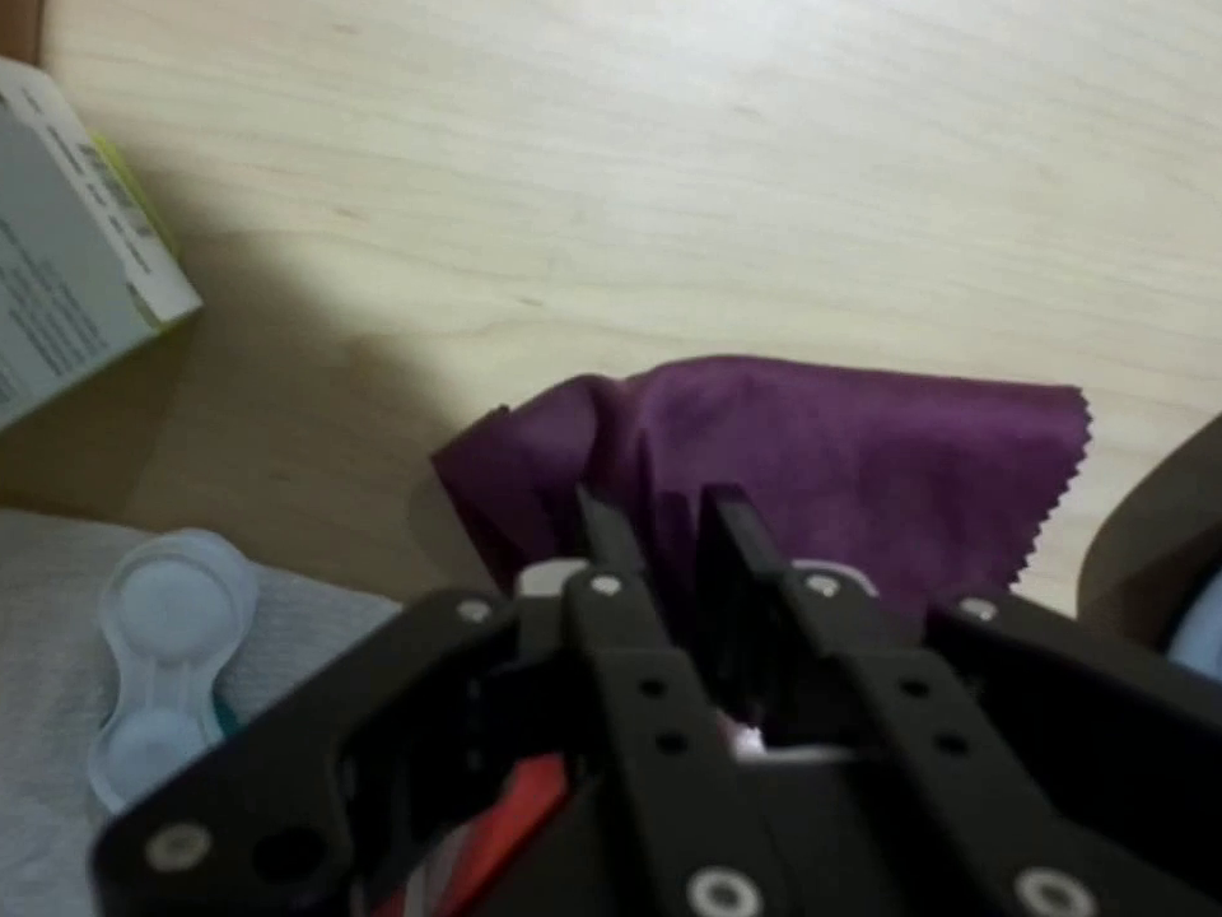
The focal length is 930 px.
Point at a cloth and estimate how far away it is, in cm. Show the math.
Location: (903, 473)
Edge pixels: (456, 508), (1074, 472)
Apparent span = √((1074 − 456)² + (508 − 472)²) = 619 px
Actual span ≈ 12.6 cm
Distance = focal length × actual span / apparent span = 930 × 12.6 / 619 = 18.9 cm
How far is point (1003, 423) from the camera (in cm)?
18.7
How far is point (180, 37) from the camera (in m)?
0.178
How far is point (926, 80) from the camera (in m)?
0.184
